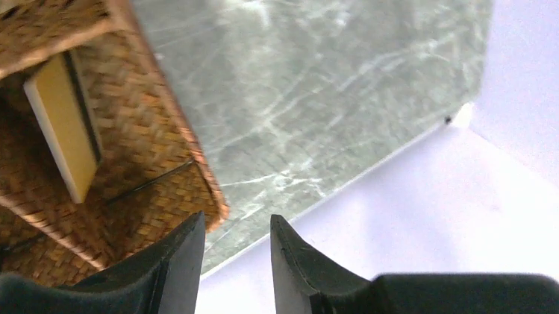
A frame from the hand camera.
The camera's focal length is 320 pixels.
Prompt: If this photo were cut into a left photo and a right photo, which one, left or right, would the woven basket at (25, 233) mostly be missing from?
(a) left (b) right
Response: (b) right

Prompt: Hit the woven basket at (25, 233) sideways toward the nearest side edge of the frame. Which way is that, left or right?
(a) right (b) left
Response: (b) left

